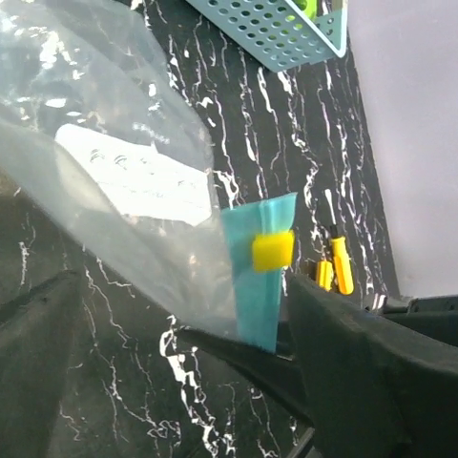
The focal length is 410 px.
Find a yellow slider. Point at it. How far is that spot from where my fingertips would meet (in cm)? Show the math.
Where the fingertips would meet: at (182, 282), depth ≈ 14.9 cm
Yellow slider: at (272, 250), depth ≈ 15.4 cm
Forward = object depth − fingertip depth = 15.4 − 14.9 = 0.5 cm
Right of the fingertips ≈ 3.3 cm
Down from the fingertips ≈ -1.1 cm
Total distance = √(forward² + right² + down²) = √(0.5² + 3.3² + (-1.1)²) = 3.5 cm
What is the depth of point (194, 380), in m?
0.369
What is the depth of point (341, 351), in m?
0.101
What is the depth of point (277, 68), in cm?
47.7
